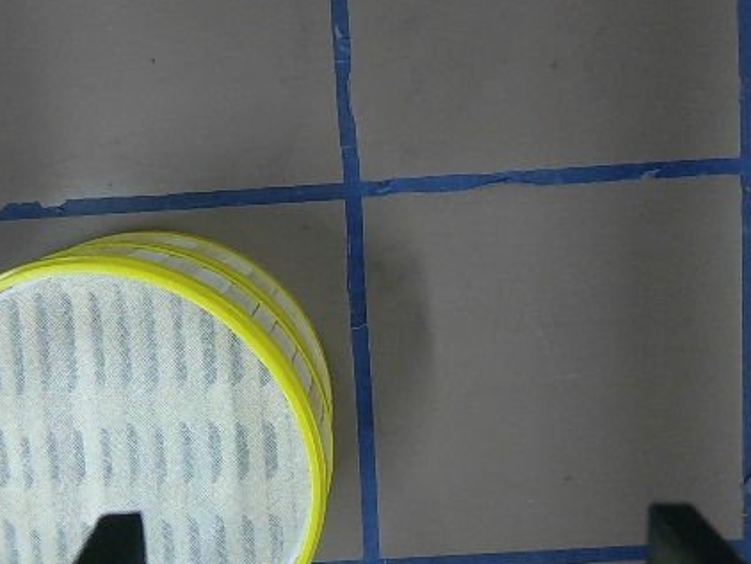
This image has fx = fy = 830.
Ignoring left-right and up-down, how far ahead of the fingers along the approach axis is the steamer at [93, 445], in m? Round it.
Approx. 0.26 m
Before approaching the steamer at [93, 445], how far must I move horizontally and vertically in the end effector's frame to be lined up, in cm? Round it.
Left: 13 cm / down: 8 cm
